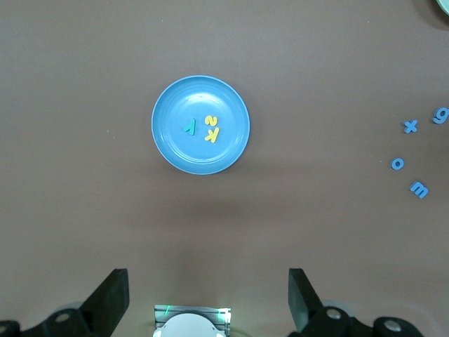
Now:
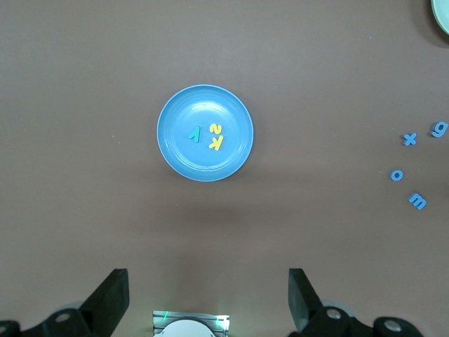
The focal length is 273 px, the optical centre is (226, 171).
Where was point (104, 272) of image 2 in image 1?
[104, 268]
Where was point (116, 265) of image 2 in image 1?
[116, 263]
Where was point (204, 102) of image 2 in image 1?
[199, 93]
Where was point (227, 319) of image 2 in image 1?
[229, 311]
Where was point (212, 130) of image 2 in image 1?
[207, 122]
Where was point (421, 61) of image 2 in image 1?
[421, 45]
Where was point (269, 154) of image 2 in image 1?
[266, 145]
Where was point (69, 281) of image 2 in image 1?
[69, 278]
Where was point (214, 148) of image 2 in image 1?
[210, 140]
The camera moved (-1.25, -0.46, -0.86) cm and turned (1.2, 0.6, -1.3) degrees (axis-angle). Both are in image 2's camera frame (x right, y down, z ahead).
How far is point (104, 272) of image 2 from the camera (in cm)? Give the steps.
Match in image 1: (104, 268)
Lens distortion: small
With the camera's turn undone = (104, 268) rotated by (-1.2, -0.6, 1.3) degrees = (97, 272)
Disparity in x = 97 - 104 = -7 px, too small to triangulate
Depth by eye: about 66.3 cm
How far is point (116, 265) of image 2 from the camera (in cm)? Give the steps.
Match in image 1: (116, 263)
Lens distortion: small
With the camera's turn undone = (116, 263) rotated by (-1.2, -0.6, 1.3) degrees = (110, 267)
Disparity in x = 110 - 116 = -6 px, too small to triangulate
Depth by eye: about 65.8 cm
